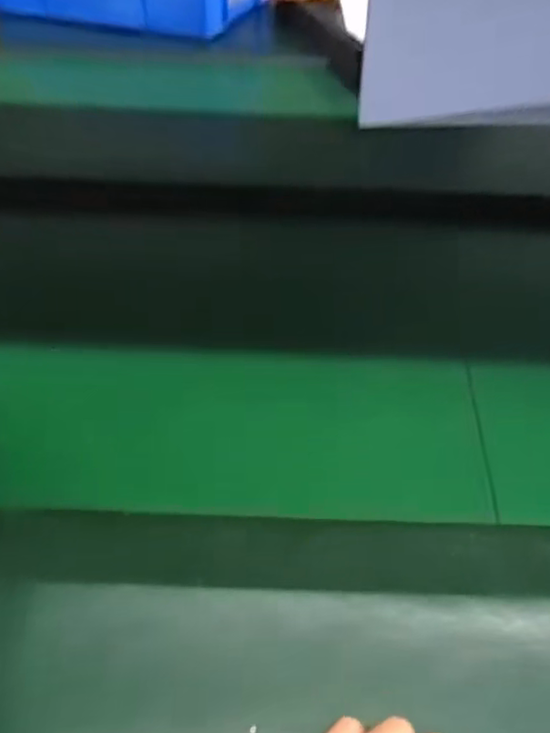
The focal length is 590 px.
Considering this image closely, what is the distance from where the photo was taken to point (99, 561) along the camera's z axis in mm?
309

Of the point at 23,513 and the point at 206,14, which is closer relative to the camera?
the point at 23,513

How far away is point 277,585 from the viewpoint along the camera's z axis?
0.30 meters

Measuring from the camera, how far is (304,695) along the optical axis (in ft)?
0.90

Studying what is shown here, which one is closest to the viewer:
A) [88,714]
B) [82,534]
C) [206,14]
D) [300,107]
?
[88,714]

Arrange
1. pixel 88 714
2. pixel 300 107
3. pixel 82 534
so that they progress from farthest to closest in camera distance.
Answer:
1. pixel 300 107
2. pixel 82 534
3. pixel 88 714

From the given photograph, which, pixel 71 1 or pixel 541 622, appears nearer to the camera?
pixel 541 622

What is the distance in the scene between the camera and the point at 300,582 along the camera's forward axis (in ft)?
0.98

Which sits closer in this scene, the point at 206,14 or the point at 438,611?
the point at 438,611

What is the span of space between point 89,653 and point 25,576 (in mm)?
52

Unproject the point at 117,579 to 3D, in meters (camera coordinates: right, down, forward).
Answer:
(-0.081, 0.111, 0.305)

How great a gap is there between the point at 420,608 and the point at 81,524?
0.603 feet

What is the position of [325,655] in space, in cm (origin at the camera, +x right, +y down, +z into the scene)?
(2.5, 14.3, 28.2)

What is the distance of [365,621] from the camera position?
0.946 feet

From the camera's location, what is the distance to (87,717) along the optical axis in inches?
10.81

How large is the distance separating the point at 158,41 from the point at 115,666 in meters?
0.80

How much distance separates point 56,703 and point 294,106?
2.662 ft

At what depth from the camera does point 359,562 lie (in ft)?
0.98

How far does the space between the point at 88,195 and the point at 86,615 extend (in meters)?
0.73

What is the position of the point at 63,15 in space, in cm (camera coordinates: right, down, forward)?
(-28.5, -47.3, 84.3)

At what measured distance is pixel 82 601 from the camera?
30.0 centimetres

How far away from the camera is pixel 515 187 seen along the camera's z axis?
95.0 centimetres

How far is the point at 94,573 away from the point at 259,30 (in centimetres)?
87.8
